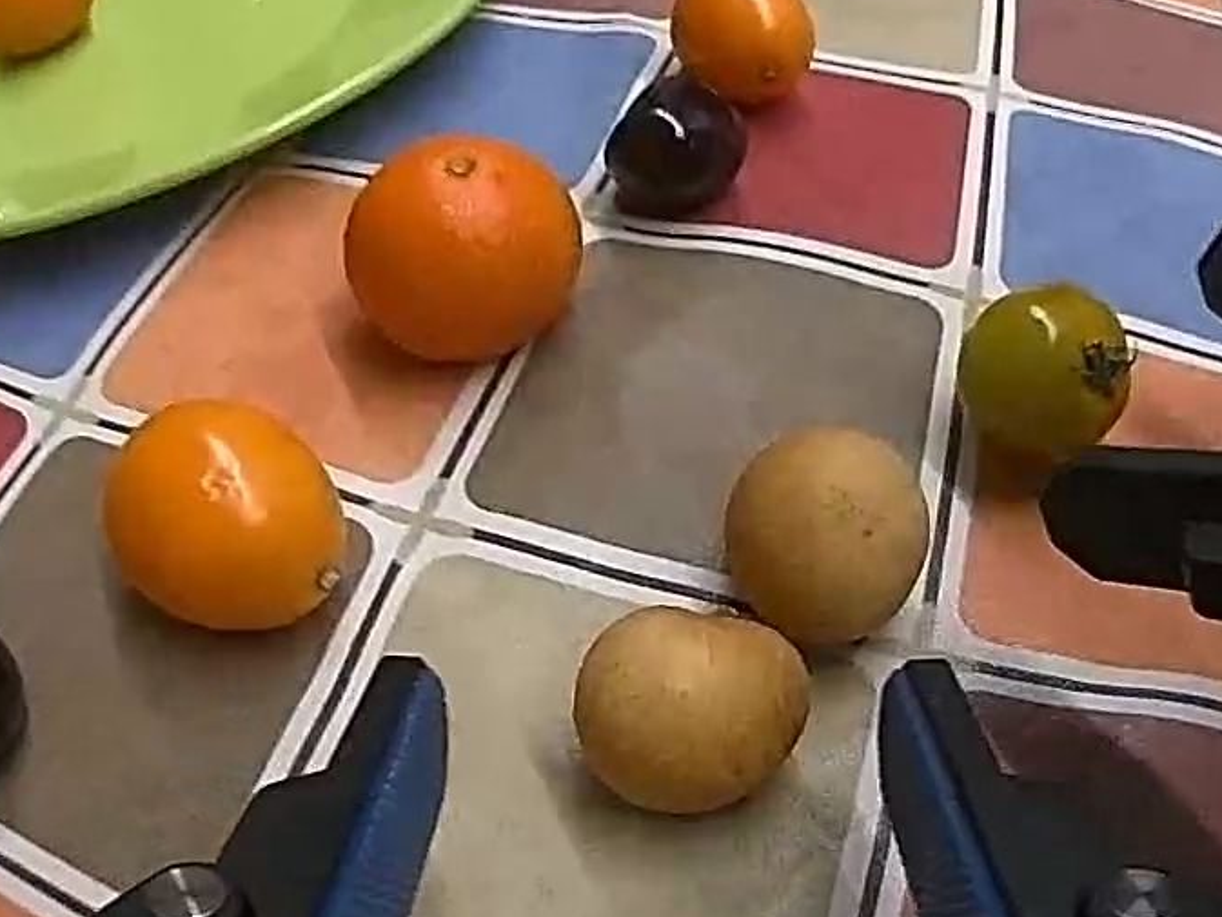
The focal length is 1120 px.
Side to side, the width of the brown fruit at pixel (819, 514) is about 28 millimeters.
Relative to the camera, the brown fruit at pixel (819, 514) sits at a depth of 144 millimeters.
